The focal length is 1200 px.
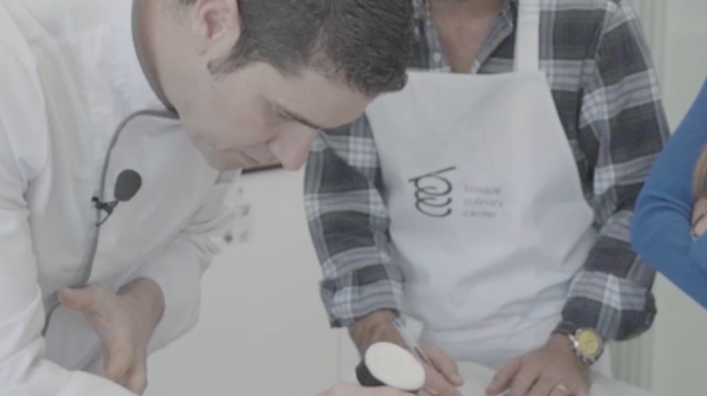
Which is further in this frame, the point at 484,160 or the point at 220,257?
the point at 220,257

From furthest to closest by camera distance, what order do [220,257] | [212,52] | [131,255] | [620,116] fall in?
[220,257] → [620,116] → [131,255] → [212,52]

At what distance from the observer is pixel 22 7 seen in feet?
4.45

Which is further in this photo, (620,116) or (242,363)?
(242,363)

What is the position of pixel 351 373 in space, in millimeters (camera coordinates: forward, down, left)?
(3194, 466, 4)

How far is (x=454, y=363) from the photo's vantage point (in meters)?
1.71

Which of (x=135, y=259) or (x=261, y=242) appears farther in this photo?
(x=261, y=242)

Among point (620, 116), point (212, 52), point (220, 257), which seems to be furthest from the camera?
point (220, 257)

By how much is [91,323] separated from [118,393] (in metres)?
0.25

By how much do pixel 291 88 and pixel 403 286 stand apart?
794mm

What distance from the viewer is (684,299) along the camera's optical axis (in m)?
3.15

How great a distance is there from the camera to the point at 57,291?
147cm

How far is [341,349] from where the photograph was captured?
3.23 m

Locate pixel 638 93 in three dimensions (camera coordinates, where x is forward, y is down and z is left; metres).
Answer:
(1.88, -0.17, -0.45)

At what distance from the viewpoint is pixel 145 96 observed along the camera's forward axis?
1.40 meters

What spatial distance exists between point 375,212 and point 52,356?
621 millimetres

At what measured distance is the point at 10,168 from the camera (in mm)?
1294

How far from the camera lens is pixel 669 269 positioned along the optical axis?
164 centimetres

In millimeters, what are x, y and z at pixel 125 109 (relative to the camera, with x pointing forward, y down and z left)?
(1414, -101, 262)

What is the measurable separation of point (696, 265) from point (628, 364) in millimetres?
1639

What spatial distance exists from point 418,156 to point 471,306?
255mm

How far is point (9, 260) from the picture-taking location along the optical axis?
1.25 meters

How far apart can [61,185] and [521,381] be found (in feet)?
2.25
